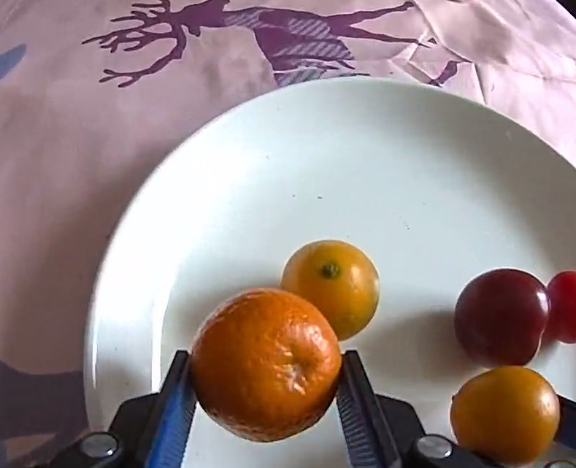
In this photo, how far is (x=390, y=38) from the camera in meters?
0.285

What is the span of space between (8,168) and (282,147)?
0.447 ft

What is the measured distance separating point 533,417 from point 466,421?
0.073ft

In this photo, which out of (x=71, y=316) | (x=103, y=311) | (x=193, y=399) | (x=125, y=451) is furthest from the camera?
(x=71, y=316)

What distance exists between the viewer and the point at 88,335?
12.8 cm

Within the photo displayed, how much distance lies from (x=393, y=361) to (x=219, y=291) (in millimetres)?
73

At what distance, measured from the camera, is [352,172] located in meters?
0.209

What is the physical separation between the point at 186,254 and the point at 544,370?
165mm

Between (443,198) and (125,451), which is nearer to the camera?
(125,451)

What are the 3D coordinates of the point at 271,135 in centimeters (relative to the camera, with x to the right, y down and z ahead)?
(-0.7, -4.3, 19.4)

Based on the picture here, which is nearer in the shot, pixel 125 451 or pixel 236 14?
pixel 125 451

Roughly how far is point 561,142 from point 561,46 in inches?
5.70

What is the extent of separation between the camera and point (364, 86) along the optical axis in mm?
208

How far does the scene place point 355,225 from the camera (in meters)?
0.197

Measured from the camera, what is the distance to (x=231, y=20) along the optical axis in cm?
27.3

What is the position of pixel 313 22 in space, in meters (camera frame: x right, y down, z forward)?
(0.019, -0.145, 0.283)

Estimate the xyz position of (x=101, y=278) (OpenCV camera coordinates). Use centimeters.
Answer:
(-6.1, 1.4, 13.8)

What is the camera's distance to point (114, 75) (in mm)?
227

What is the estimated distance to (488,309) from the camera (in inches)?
5.98

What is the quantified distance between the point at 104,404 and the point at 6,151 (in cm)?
15.1

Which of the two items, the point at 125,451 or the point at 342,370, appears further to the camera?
the point at 342,370

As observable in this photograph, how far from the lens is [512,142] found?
21.2 centimetres

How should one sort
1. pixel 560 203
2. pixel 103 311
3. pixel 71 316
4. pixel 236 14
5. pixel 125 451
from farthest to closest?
pixel 236 14
pixel 560 203
pixel 71 316
pixel 103 311
pixel 125 451
